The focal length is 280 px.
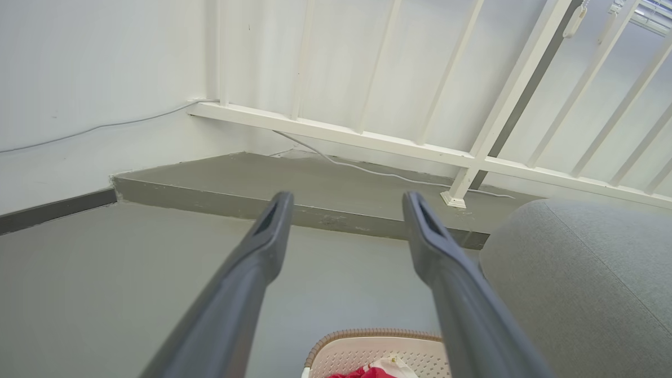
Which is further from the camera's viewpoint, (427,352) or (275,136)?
(275,136)

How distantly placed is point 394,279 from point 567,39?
3.087ft

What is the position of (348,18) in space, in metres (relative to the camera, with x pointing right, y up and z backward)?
(0.038, 0.537, -0.842)

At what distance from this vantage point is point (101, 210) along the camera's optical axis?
680 mm

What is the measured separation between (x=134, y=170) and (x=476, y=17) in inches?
37.45

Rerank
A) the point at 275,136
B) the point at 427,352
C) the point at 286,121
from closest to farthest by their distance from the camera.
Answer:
the point at 427,352, the point at 286,121, the point at 275,136

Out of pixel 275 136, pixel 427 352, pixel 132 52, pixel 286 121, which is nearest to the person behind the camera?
pixel 427 352

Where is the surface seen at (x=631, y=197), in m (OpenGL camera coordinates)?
(1.089, -0.032, -0.943)

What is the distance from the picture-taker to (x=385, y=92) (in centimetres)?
96.6

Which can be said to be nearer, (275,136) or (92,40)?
(92,40)

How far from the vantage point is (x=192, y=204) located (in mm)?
740

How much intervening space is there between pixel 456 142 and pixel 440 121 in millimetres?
117

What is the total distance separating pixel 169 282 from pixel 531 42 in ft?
3.457

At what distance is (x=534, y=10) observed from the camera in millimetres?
810

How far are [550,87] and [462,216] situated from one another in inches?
22.19

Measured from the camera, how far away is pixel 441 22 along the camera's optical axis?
848mm

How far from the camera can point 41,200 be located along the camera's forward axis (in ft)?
1.931

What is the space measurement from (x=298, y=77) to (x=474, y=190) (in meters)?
0.806

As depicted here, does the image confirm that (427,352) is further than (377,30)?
No

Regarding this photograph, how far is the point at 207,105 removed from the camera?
2.378 ft

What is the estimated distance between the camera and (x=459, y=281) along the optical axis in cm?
6.8

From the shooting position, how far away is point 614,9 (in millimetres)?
696

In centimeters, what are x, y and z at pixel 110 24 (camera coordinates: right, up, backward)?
(-44.9, 32.8, -51.6)
